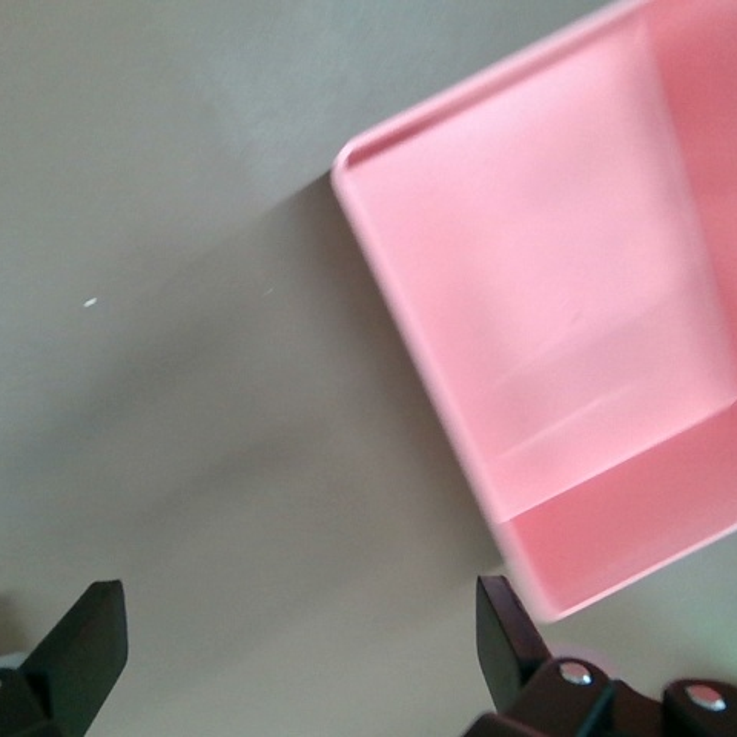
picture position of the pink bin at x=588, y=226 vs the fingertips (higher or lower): higher
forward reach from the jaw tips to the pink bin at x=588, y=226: 262 mm
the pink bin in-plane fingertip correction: 185 mm right, 130 mm up
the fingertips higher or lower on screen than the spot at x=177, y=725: higher
